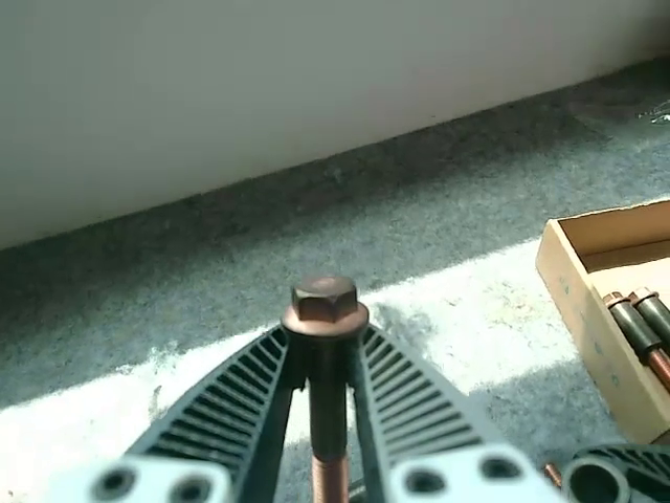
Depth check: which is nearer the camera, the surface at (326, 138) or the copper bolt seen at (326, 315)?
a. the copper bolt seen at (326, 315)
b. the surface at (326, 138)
a.
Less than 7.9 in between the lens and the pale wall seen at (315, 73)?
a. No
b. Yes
a.
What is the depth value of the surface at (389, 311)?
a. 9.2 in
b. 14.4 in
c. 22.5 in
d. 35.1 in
b.
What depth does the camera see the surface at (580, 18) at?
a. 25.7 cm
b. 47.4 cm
b.
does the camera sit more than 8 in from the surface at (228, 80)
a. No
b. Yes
b.
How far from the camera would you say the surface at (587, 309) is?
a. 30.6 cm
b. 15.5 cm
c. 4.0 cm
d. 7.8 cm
a.
